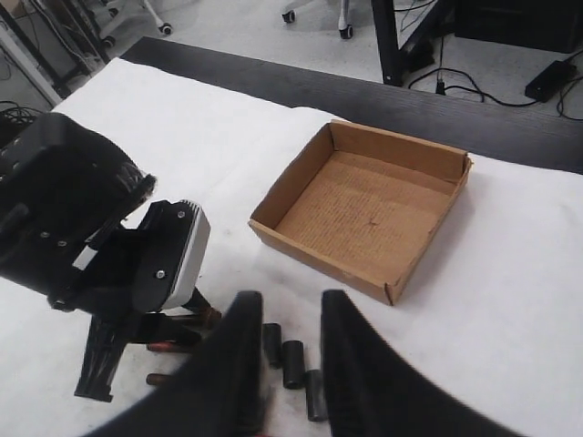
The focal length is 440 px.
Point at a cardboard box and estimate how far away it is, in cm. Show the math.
Position in the image: (357, 208)
Edges: (317, 269), (395, 134)
Span in the image = √((395 − 317)² + (269 − 134)²) = 156 px
Physical span ≈ 15.8 cm
Distance from the camera = focal length × physical span / span in the image = 440 × 15.8 / 156 = 44.6 cm
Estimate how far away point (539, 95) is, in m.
1.404
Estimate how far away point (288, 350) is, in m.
0.366
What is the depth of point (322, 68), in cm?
183.4
